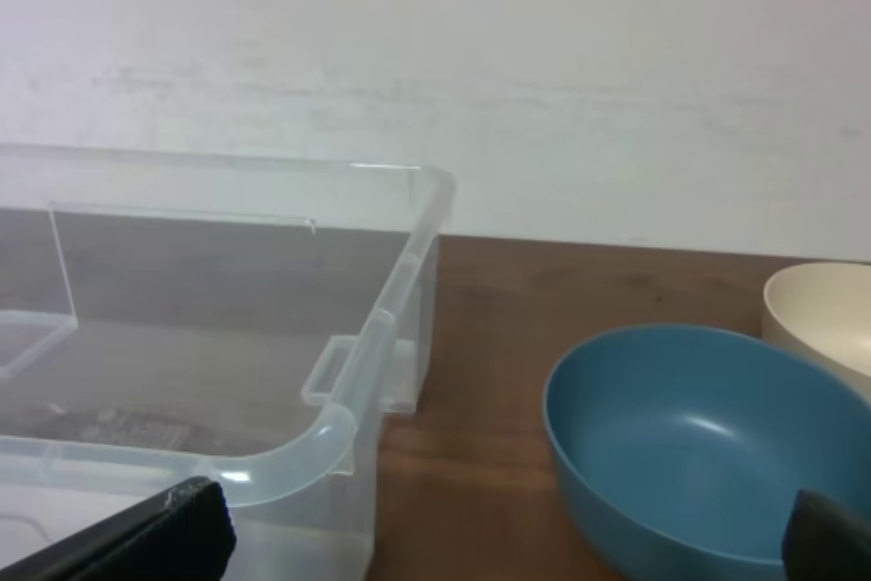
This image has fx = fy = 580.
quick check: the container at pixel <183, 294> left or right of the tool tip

left

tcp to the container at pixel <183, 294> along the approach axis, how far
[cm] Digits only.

32.4

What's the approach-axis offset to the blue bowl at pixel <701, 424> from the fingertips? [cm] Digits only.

22.6

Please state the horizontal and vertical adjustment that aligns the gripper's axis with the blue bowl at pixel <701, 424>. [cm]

right by 12.3; down by 13.4

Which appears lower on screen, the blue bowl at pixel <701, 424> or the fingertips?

the fingertips

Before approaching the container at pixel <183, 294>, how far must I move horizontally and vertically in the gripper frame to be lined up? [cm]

left by 23.5; down by 9.0

